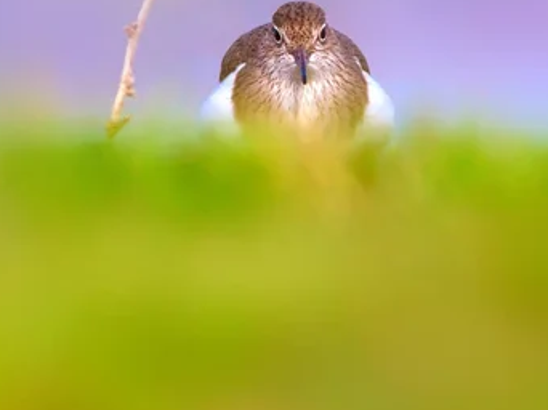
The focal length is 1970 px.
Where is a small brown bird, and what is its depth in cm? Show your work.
Position in the image: (298, 79)
Edges: (221, 68), (383, 90)
Size in pixels = √((383 − 221)² + (90 − 68)²) = 163 px
Physical size ≈ 7.7 cm
Distance from the camera = focal length × physical size / size in pixels = 1970 × 7.7 / 163 = 93.1 cm
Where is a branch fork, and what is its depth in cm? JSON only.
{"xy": [133, 42], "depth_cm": 69.4}
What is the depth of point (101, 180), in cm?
56.8
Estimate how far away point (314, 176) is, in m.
0.575
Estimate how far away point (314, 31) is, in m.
0.946
